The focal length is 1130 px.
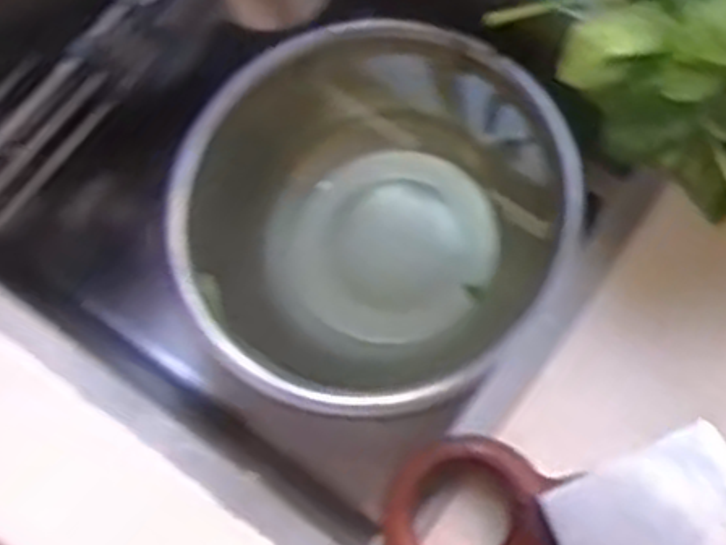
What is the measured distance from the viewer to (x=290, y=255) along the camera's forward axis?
3.073 feet

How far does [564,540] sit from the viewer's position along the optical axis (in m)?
0.62

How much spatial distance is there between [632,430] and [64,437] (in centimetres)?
35.3

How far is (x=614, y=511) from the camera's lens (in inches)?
24.29

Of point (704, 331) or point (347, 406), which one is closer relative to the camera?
point (704, 331)

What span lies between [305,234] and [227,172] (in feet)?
0.27

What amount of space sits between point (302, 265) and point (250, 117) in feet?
0.43

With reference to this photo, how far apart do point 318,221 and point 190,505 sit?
29.4 cm

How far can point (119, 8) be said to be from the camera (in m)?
0.85

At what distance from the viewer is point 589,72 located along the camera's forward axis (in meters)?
0.60

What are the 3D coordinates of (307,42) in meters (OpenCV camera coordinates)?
(-0.041, -0.174, 0.875)

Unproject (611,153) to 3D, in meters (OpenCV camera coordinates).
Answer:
(0.135, -0.065, 0.602)

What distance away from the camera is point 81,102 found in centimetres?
87.3

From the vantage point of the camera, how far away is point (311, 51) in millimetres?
874

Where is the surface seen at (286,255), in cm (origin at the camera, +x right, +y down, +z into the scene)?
(-5.9, -1.4, 93.6)

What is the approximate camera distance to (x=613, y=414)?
679mm

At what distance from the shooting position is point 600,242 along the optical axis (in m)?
0.72

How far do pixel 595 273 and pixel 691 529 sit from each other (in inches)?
7.10

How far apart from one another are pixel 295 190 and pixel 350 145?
5.6cm
